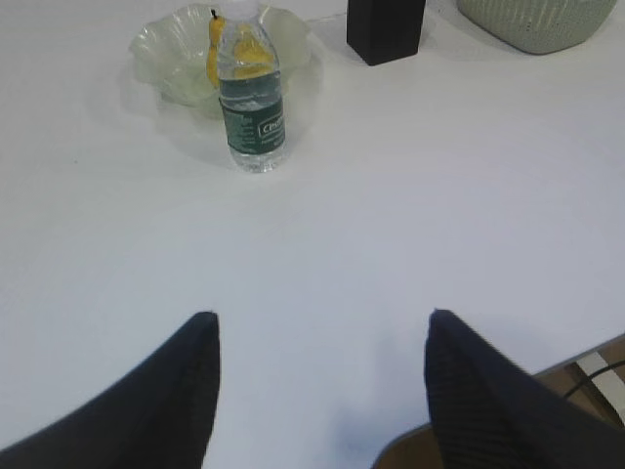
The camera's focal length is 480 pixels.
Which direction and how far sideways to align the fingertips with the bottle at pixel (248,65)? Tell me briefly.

For the bottle at pixel (248,65): 61 mm to the left.

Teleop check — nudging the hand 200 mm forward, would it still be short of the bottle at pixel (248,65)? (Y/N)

Y

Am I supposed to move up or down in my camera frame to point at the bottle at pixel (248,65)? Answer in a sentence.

That's a move up.

